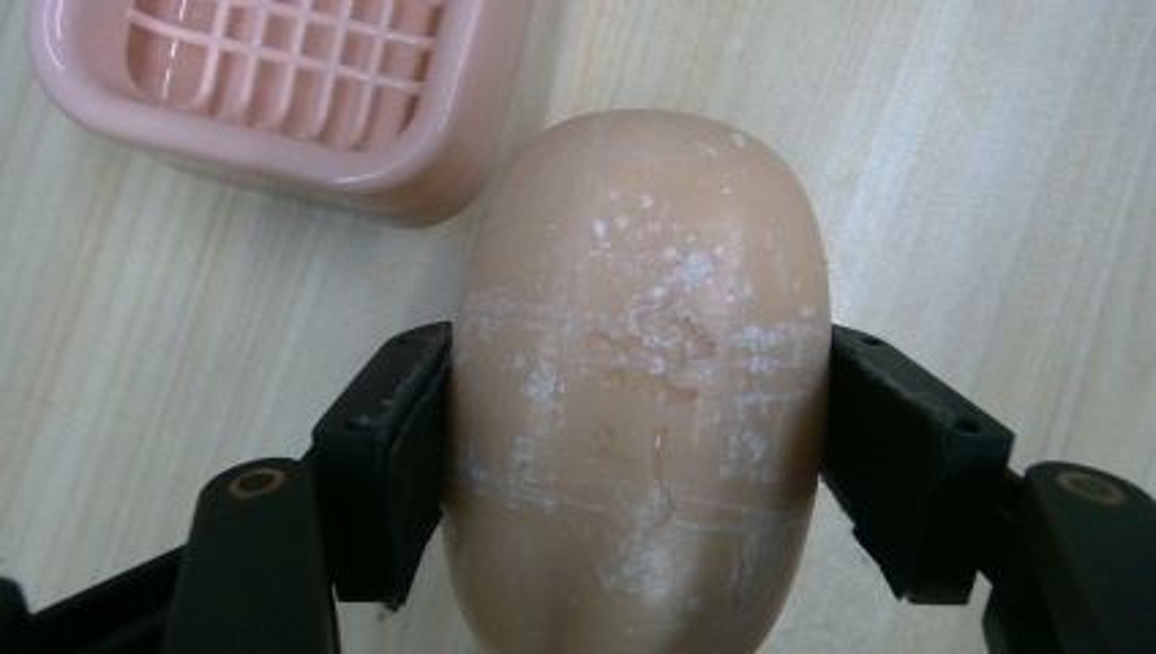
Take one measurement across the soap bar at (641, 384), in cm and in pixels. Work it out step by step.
Physical span ≈ 5.2 cm
Endpoints: (454, 375), (825, 394)
Apparent span = √((825 − 454)² + (394 − 375)²) = 371 px
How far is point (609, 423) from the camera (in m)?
0.075
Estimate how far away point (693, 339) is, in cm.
7.5
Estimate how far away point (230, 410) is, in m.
0.145
